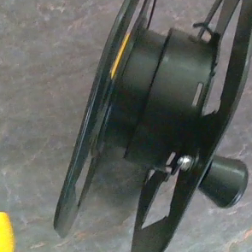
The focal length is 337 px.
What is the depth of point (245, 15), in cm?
20.0
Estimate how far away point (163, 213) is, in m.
0.38
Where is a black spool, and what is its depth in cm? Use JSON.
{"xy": [166, 103], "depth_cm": 23.5}
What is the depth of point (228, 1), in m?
0.25
